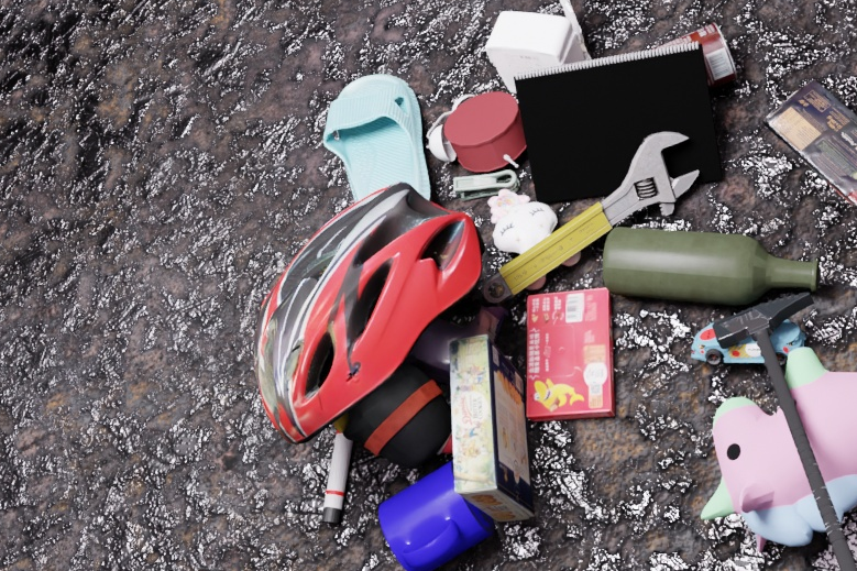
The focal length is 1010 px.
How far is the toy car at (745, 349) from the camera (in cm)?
97.5
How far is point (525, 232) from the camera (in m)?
1.10
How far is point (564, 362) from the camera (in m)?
1.04
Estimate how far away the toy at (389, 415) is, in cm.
103.8
